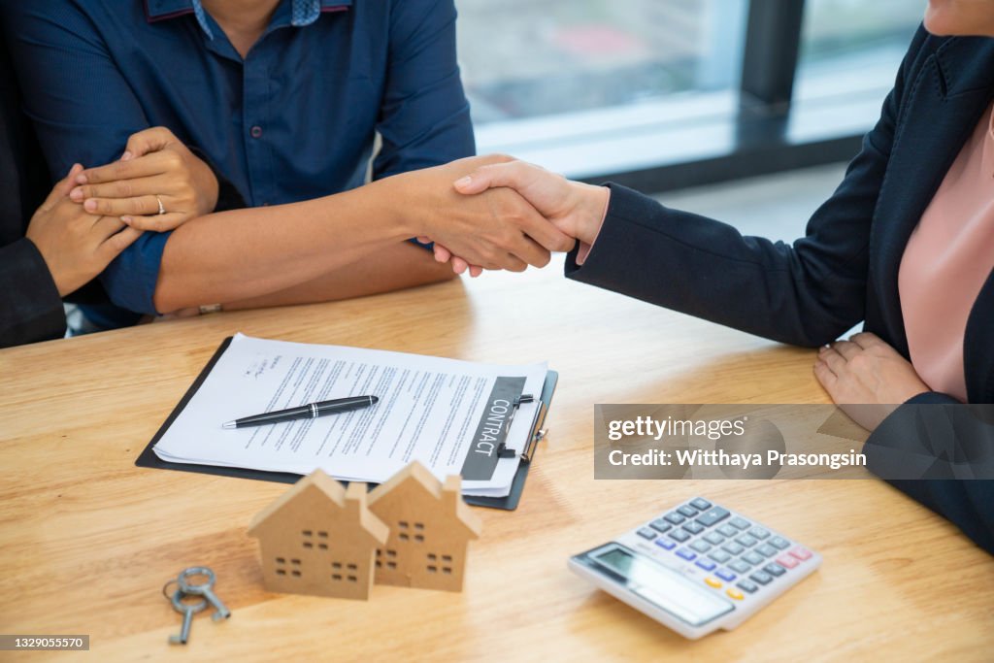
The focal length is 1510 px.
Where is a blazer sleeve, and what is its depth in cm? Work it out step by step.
Pixel: (753, 265)
Endpoints: (572, 278), (870, 223)
Size in pixels = √((870 - 572)² + (278 - 223)²) = 303 px
True size ≈ 27.2 cm
Distance from the camera = focal length · true size / size in pixels = 1510 · 27.2 / 303 = 135.6 cm
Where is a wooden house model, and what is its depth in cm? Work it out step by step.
Pixel: (319, 539)
Endpoints: (248, 533), (383, 544)
Size in pixels = √((383 - 248)² + (544 - 533)²) = 135 px
True size ≈ 9.2 cm
Distance from the camera = focal length · true size / size in pixels = 1510 · 9.2 / 135 = 102.9 cm
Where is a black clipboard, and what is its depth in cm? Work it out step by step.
Pixel: (289, 477)
Endpoints: (152, 438), (534, 452)
Size in pixels = √((534 - 152)² + (452 - 438)²) = 382 px
True size ≈ 29.7 cm
Distance from the camera = focal length · true size / size in pixels = 1510 · 29.7 / 382 = 117.4 cm
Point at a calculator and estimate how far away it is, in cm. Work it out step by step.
Pixel: (697, 567)
Endpoints: (572, 569), (820, 565)
Size in pixels = √((820 - 572)² + (569 - 565)²) = 248 px
True size ≈ 17.3 cm
Distance from the camera = focal length · true size / size in pixels = 1510 · 17.3 / 248 = 105.3 cm
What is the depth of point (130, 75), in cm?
147.2
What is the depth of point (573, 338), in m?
1.359
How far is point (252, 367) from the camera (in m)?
1.296
